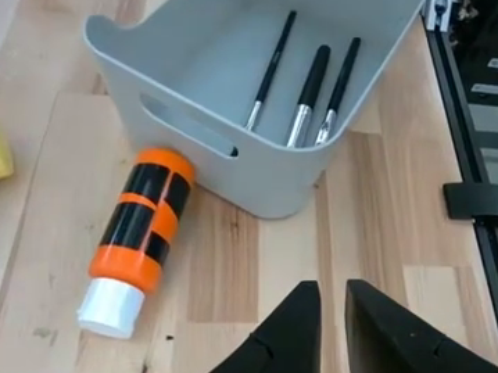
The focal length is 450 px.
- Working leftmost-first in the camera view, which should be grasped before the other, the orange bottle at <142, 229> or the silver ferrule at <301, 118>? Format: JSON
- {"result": "the orange bottle"}
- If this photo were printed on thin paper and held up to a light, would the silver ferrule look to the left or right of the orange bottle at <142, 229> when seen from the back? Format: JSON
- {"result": "left"}
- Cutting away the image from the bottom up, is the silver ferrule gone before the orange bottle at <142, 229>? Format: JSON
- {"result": "no"}
